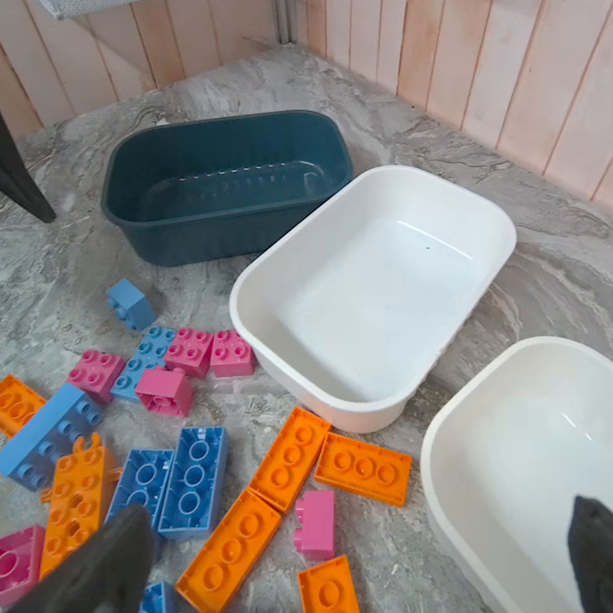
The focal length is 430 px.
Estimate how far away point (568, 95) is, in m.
0.515
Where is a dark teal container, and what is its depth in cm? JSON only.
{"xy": [213, 187], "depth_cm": 51.5}
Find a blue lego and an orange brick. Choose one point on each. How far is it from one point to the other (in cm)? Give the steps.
Blue lego: at (69, 415), depth ≈ 31.1 cm
Orange brick: at (226, 558), depth ≈ 26.9 cm
Offset across the image ≈ 14.6 cm
Depth offset = 31.1 − 26.9 = 4.2 cm
Total distance = √(offset across the image² + depth offset²) = √(14.6² + 4.2²) = 15.2 cm
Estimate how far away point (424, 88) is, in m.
0.669
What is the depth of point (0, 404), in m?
0.335
